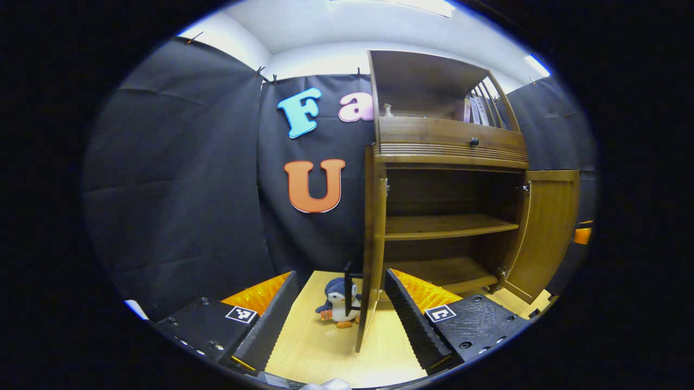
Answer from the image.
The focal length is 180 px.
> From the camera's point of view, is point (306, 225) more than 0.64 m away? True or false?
True
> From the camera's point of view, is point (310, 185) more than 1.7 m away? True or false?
False
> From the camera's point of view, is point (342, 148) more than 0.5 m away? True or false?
True
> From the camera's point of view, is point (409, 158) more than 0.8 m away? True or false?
False
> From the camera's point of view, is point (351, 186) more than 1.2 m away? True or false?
False
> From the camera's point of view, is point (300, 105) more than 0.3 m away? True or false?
True
